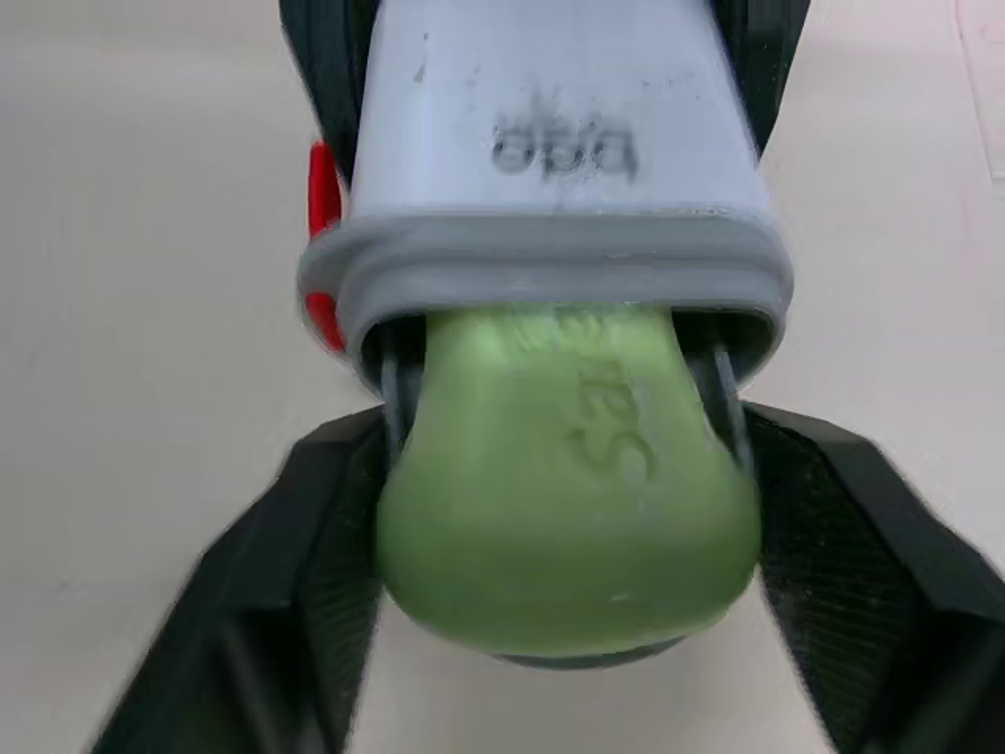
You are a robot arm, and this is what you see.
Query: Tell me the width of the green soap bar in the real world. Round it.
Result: 5 cm
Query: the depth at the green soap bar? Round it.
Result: 7 cm
